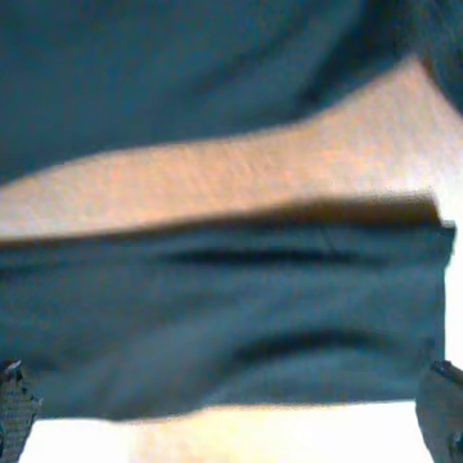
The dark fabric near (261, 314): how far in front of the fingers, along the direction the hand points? 143 mm ahead.
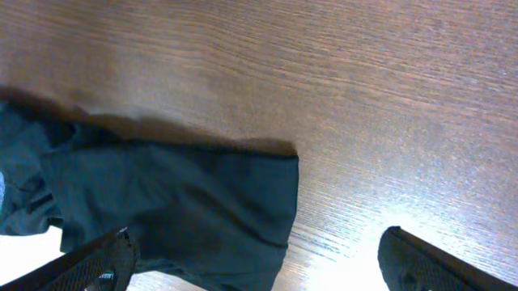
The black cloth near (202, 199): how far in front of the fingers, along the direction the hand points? 151 mm ahead.
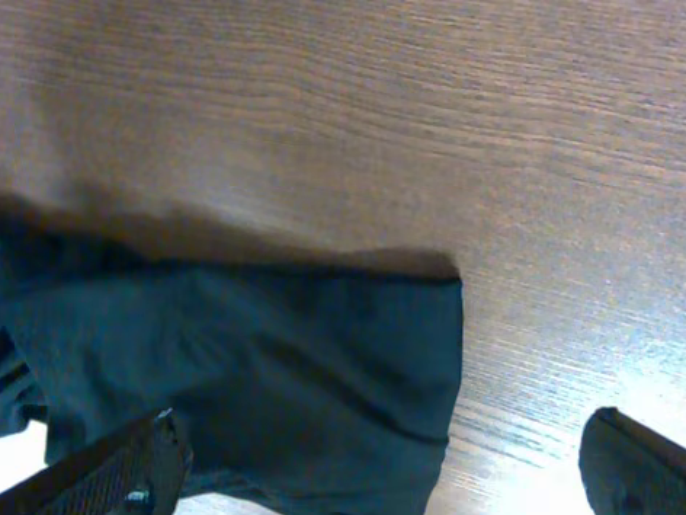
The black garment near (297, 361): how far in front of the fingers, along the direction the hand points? 151 mm ahead.
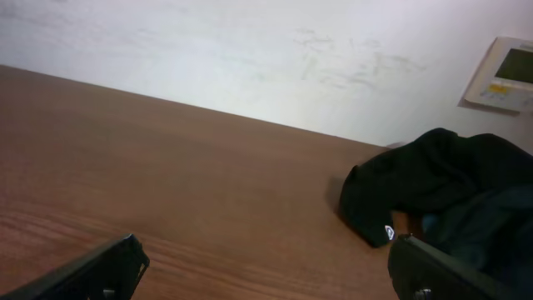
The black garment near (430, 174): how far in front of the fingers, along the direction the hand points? 286 mm ahead.
